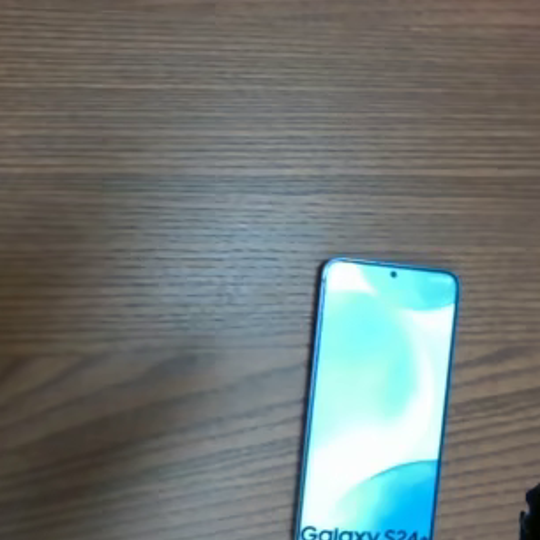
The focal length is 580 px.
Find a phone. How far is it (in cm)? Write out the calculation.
Position in the image: (385, 302)
Endpoints: (307, 407), (444, 421)
Size in pixels = sqrt((444 - 307)^2 + (421 - 407)^2) = 138 px
Real size ≈ 7.5 cm
Distance = focal length * real size / size in pixels = 580 * 7.5 / 138 = 31.5 cm
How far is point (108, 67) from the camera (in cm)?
28.4
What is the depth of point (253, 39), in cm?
29.3
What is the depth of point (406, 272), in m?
0.30
